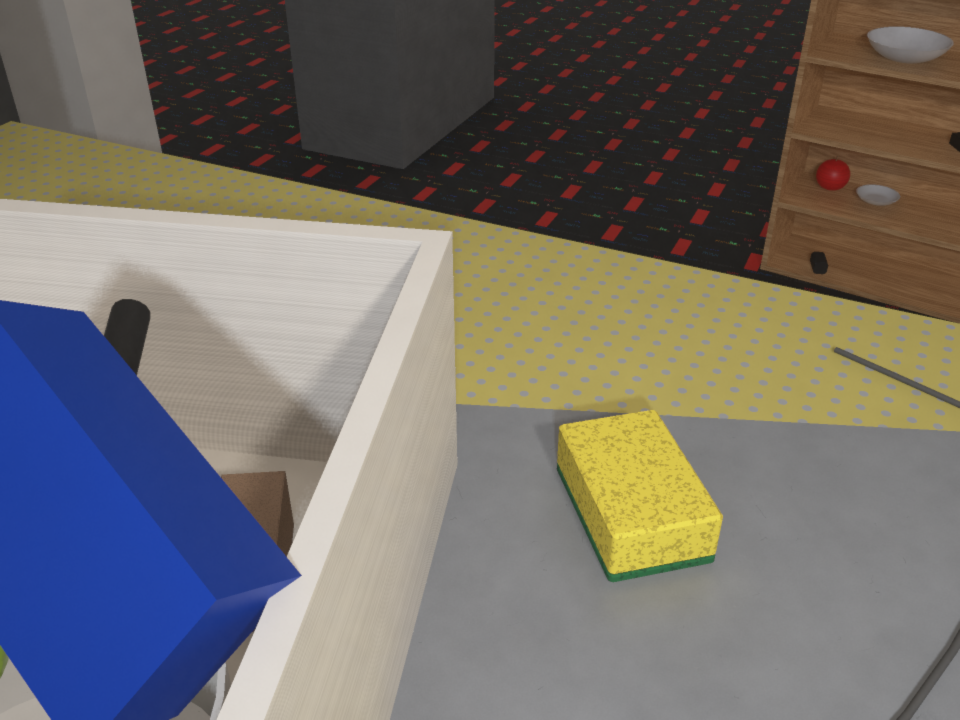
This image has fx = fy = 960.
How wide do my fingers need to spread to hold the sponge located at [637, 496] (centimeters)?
7.3
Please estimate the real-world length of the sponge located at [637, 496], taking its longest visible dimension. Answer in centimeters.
10.3
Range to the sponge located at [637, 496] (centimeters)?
54.7
